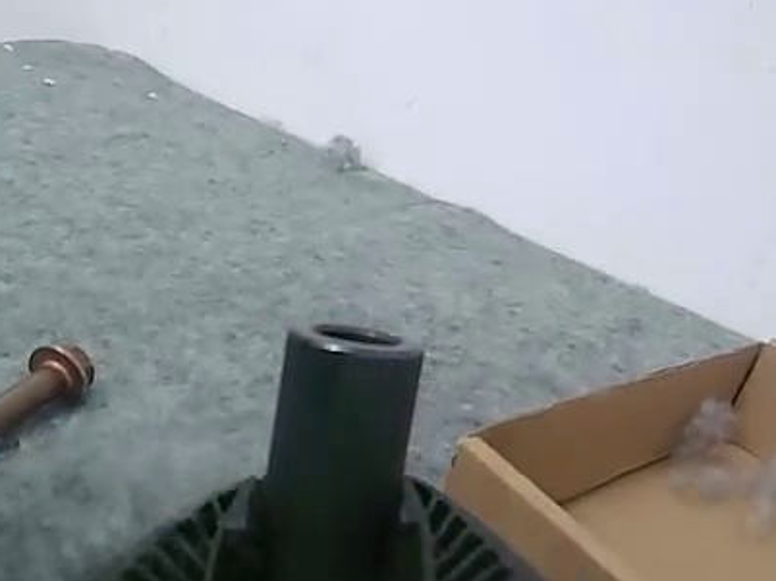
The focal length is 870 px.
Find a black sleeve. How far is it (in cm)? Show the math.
Pixel: (344, 439)
Opposite edges: (268, 456), (404, 478)
Span in pixels = √((404 − 268)² + (478 − 456)²) = 138 px
Real span ≈ 1.9 cm
Distance from the camera = focal length × real span ÷ span in pixels = 870 × 1.9 ÷ 138 = 12.0 cm
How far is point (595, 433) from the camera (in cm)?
26.8
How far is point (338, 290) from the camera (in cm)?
37.7
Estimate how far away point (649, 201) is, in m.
0.447
